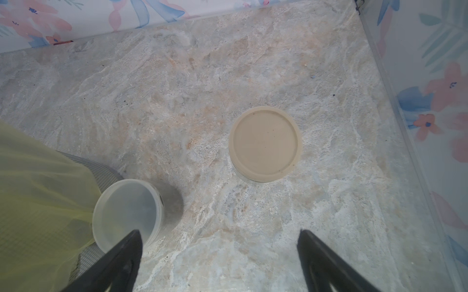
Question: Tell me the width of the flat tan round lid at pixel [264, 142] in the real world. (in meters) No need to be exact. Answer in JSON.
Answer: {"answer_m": 0.08}

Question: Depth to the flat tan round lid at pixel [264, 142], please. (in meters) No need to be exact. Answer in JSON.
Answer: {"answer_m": 0.18}

